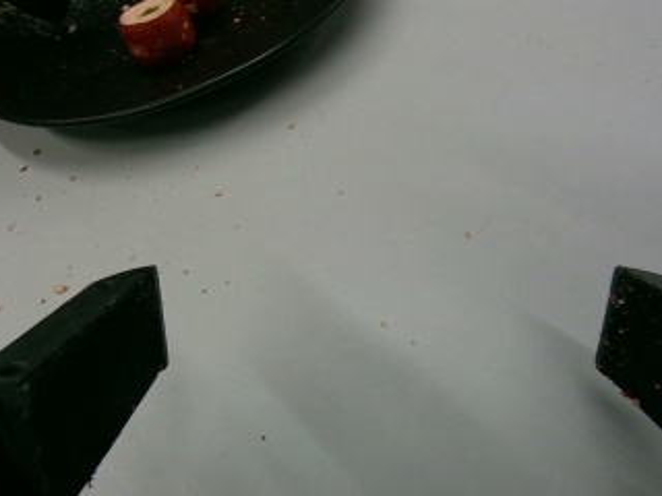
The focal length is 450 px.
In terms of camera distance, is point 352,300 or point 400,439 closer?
point 400,439

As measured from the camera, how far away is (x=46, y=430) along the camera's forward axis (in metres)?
0.058

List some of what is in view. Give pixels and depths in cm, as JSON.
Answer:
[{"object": "plate", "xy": [56, 87], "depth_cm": 19.9}]

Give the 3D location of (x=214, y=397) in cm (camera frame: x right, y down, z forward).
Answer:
(-3.1, 4.0, 11.9)

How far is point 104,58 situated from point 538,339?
0.221 metres

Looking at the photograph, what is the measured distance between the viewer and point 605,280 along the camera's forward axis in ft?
0.374

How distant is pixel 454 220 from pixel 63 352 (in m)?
0.106

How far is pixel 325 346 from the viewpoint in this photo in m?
0.120

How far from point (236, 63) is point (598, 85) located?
129mm

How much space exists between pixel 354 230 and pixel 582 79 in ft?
0.324

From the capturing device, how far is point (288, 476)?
0.341 ft

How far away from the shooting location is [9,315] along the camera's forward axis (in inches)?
5.89

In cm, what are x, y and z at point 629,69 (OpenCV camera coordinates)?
(10.4, -6.3, 15.4)

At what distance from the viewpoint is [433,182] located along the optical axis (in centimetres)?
14.4

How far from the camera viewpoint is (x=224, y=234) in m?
0.150

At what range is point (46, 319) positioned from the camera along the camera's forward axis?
69mm

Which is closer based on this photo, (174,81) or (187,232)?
(187,232)

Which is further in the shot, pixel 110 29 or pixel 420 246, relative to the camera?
pixel 110 29
